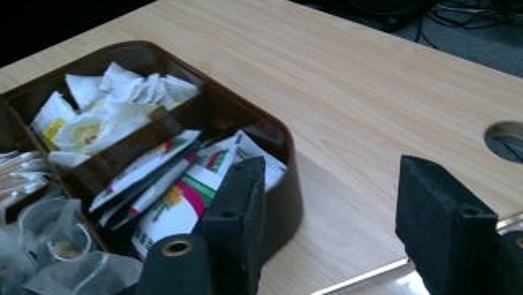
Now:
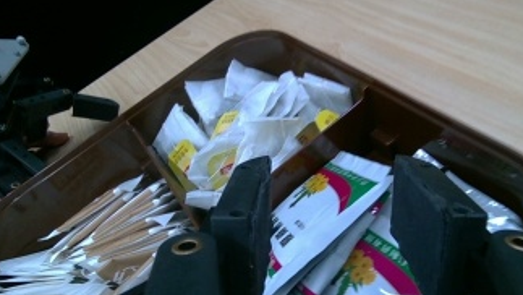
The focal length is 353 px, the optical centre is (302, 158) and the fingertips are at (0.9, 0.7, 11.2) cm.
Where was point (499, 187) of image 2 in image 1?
[279, 149]
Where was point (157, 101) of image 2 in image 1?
[38, 89]
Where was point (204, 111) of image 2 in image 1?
[80, 98]
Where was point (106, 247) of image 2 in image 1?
out of view
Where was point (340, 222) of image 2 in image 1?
[160, 163]
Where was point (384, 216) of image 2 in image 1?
[198, 164]
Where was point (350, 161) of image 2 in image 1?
[185, 133]
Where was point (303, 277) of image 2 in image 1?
[130, 201]
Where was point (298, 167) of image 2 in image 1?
[150, 140]
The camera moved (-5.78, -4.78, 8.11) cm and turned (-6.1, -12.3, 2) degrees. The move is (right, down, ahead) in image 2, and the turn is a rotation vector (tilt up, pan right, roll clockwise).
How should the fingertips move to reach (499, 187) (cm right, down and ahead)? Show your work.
In image 1: (279, 149)
Lens distortion: small
With the camera's turn undone = (279, 149) rotated by (6.1, 12.3, -2) degrees = (354, 110)
Parallax in x = 354 - 499 = -145 px
Pixels from centre = 354 - 302 = 52 px
Depth = (focal length * move right - pixels from centre * move ahead) / parallax = (353 * (-5.78) - 52 * 8.11) / (-145) = (-2040.34 - 421.72) / (-145) = -2462.06 / (-145) = 17.0 cm
Right of the camera = (x - centre x) * depth / focal length = (499 - 302) * 17.0 / 353 = 9.5 cm
Down from the camera = (y - centre y) * depth / focal length = (187 - 158) * 17.0 / 353 = 1.4 cm
From the fingertips = (right, down, depth) - fingertips = (9.5, 1.4, 17.0) - (0.9, 0.7, 11.2) = (8.6, 0.7, 5.8) cm
Would the fingertips close on that exact spot? no
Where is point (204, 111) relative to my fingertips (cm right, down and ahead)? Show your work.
In image 1: (80, 98)
Lens distortion: small
With the camera's turn undone = (80, 98) rotated by (6.1, 12.3, -2) degrees = (169, 73)
Parallax in y = 73 - 111 = -38 px
Pixels from centre = 73 - 158 = -85 px
Depth = (focal length * move down - pixels from centre * move ahead) / parallax = (353 * (-4.78) - (-85) * 8.11) / (-38) = (-1687.34 - (-689.35)) / (-38) = -997.99 / (-38) = 26.3 cm
Right of the camera = (x - centre x) * depth / focal length = (204 - 302) * 26.3 / 353 = -7.3 cm
Down from the camera = (y - centre y) * depth / focal length = (111 - 158) * 26.3 / 353 = -3.5 cm
From the fingertips = (right, down, depth) - fingertips = (-7.3, -3.5, 26.3) - (0.9, 0.7, 11.2) = (-8.2, -4.2, 15.1) cm
Would the fingertips close on that exact spot? no
